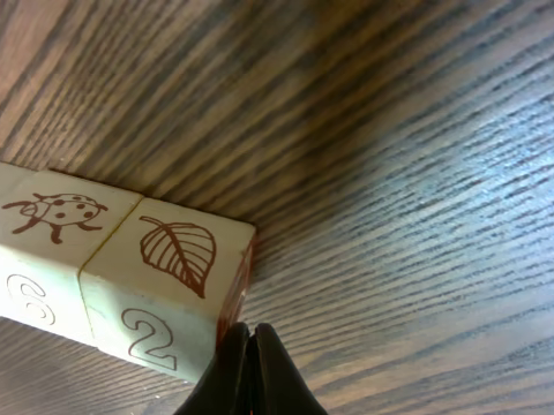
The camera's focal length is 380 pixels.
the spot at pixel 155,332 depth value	3.2 in
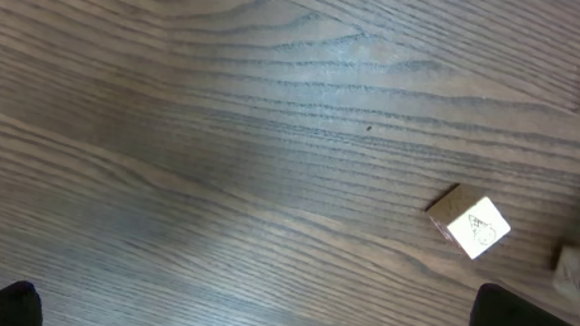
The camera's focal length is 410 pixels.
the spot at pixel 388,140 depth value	10.8 in
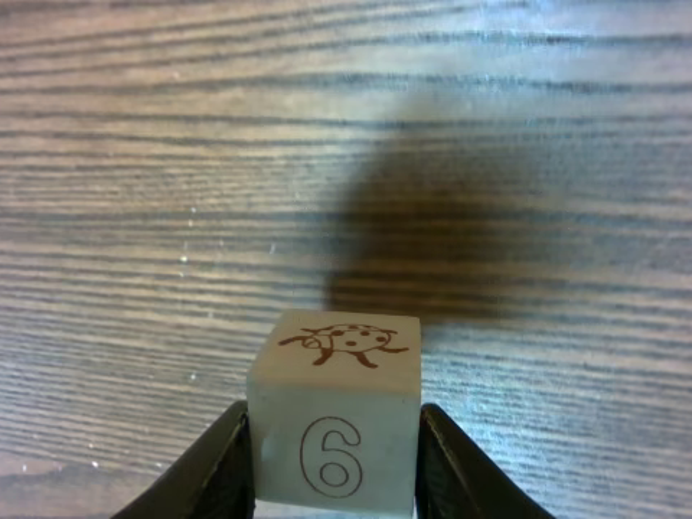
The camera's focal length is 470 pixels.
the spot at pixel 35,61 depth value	5.3 in
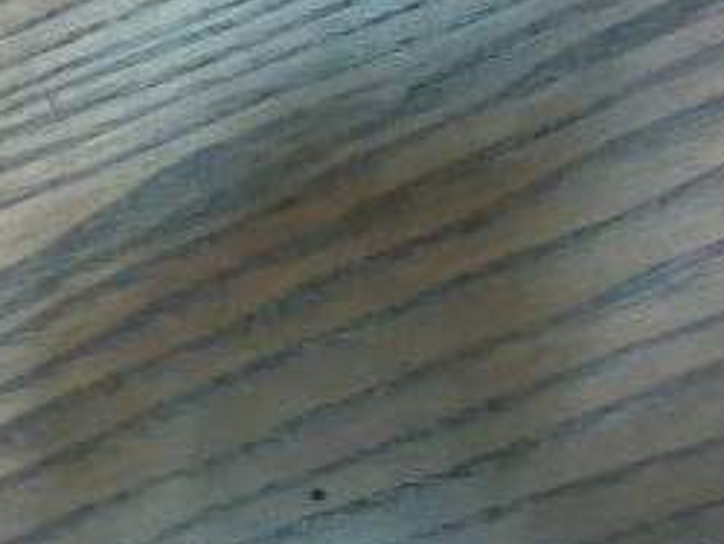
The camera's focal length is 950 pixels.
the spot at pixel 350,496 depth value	6.5 in
